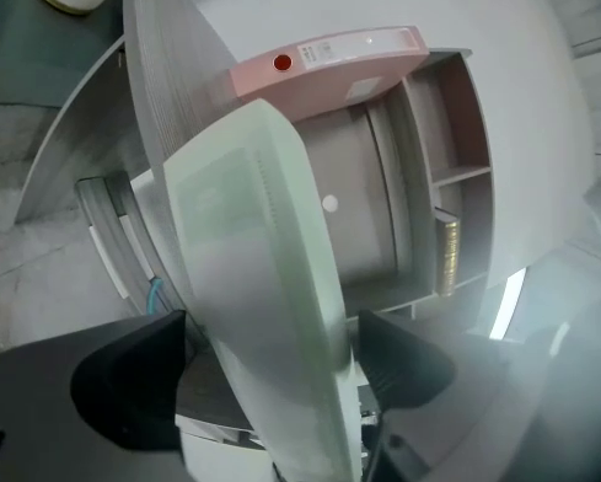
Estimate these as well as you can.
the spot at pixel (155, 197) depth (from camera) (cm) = 49.4
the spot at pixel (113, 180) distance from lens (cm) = 33.7
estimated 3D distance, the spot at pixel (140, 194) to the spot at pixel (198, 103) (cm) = 50.1
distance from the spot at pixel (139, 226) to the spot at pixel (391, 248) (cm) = 76.1
